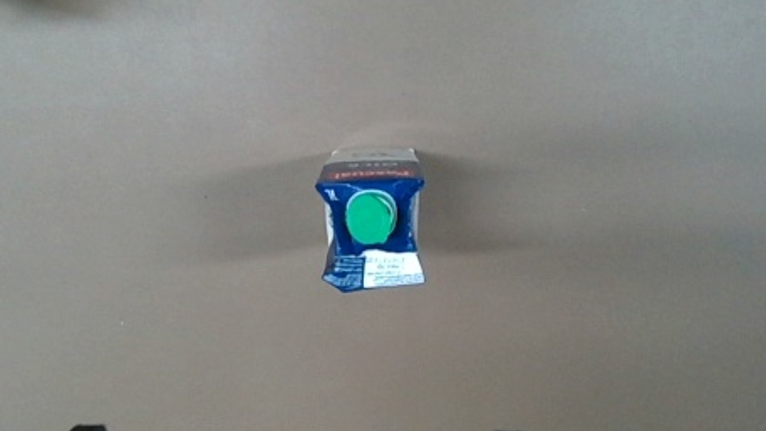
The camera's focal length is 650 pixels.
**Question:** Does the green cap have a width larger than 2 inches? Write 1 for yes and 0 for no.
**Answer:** 0

